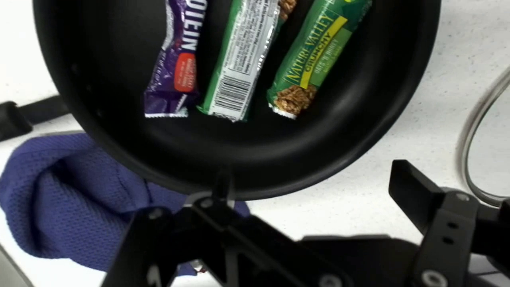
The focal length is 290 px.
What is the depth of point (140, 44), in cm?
24.6
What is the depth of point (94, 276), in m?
0.422
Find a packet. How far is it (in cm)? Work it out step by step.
Location: (333, 19)
Edge pixels: (295, 39), (334, 63)
Size in the image = sqrt((334 - 295)**2 + (63 - 39)**2) = 46 px
True size ~ 4.0 cm
Distance = focal length * true size / size in the image = 290 * 4.0 / 46 = 25.2 cm
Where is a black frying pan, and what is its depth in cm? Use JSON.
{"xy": [101, 35], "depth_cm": 23.0}
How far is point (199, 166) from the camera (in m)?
0.298
